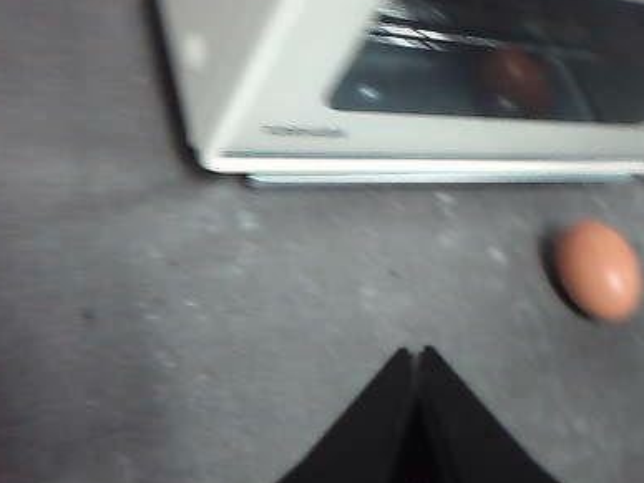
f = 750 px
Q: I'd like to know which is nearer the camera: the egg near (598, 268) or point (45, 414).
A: Point (45, 414)
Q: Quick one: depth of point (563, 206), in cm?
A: Around 46.8 centimetres
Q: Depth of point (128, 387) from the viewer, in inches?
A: Around 12.1 inches
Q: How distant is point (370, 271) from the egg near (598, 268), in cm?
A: Around 13.2 centimetres
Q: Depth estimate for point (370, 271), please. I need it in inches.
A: Around 15.0 inches
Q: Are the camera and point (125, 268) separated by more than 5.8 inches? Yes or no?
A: Yes
